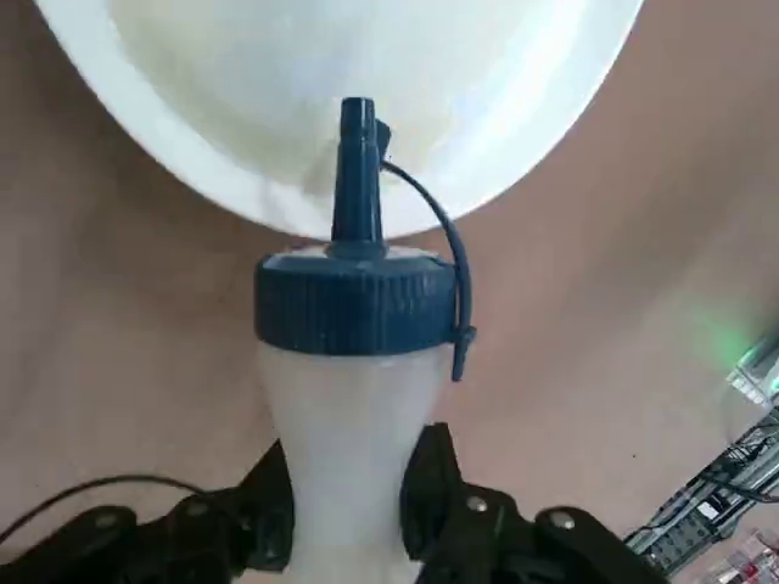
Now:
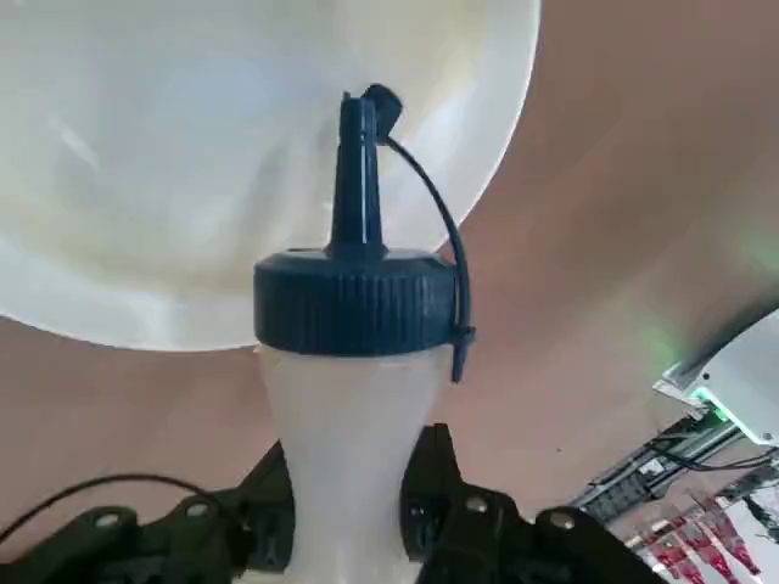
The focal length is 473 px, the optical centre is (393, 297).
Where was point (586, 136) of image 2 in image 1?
[688, 39]
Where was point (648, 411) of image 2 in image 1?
[721, 412]
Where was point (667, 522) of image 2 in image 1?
[737, 572]
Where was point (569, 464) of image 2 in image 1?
[642, 477]
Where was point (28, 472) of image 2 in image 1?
[123, 424]
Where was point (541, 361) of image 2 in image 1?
[626, 329]
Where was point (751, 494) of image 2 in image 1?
out of view
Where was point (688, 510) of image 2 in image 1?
[758, 556]
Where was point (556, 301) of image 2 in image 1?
[647, 248]
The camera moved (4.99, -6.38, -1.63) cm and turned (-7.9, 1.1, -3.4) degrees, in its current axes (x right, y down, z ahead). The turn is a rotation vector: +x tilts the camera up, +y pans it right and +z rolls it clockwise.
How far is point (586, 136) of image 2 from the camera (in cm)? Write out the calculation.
In image 1: (688, 39)
Lens distortion: small
Corrected for the turn = (688, 39) rotated by (7.9, -1.1, 3.4) degrees = (719, -29)
Disparity in y = -29 - 136 = -165 px
Pixels from centre = -29 - 297 = -326 px
Depth = (focal length × move down - pixels from centre × move ahead) / disparity = (473 × (-6.38) - (-326) × (-1.63)) / (-165) = (-3017.74 - 531.38) / (-165) = -3549.12 / (-165) = 21.5 cm
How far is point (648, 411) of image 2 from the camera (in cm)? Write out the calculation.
In image 1: (721, 412)
Lens distortion: small
Corrected for the turn = (721, 412) rotated by (7.9, -1.1, 3.4) degrees = (694, 362)
Disparity in y = 362 - 411 = -49 px
Pixels from centre = 362 - 297 = 65 px
Depth = (focal length × move down - pixels from centre × move ahead) / disparity = (473 × (-6.38) - 65 × (-1.63)) / (-49) = (-3017.74 - (-105.95)) / (-49) = -2911.79 / (-49) = 59.4 cm
